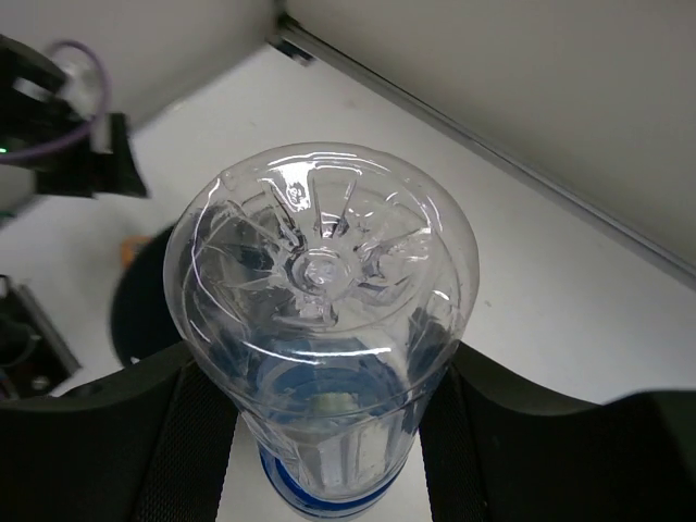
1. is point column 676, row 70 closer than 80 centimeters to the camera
yes
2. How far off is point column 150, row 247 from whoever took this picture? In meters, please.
That's 0.423 meters.
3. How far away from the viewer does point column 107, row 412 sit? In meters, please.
I'd estimate 0.061 meters.
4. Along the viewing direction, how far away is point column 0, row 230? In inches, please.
That's 29.7 inches.
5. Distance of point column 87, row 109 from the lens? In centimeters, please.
The depth is 49.0 centimeters.
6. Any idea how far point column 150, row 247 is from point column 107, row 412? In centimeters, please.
Straight line: 39.9 centimeters.
